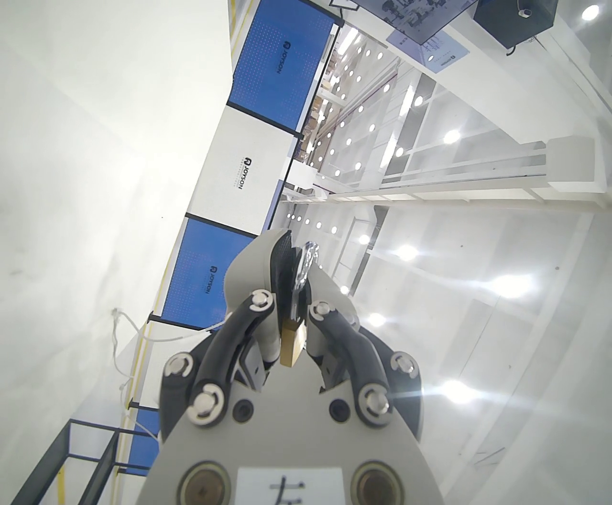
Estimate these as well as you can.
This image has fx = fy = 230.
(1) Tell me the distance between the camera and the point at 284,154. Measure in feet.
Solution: around 9.3 feet
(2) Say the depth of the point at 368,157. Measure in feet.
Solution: around 33.8 feet
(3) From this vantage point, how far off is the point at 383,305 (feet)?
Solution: around 28.0 feet
